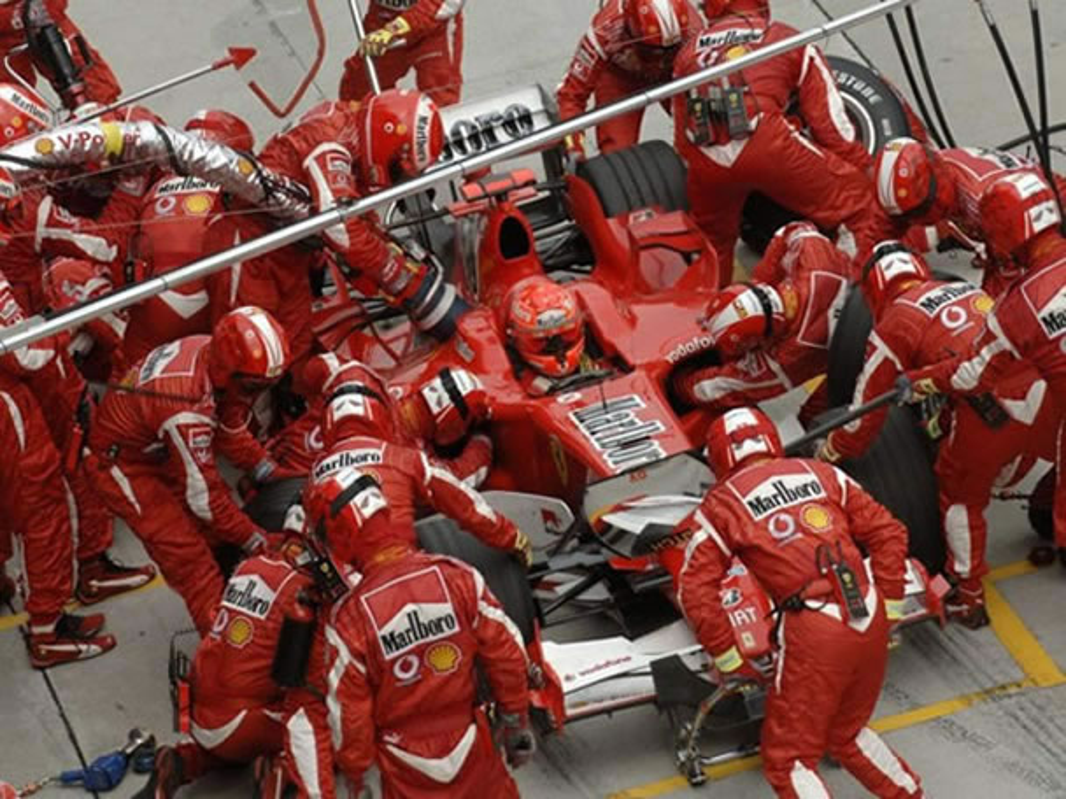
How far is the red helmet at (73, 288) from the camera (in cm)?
1925.0
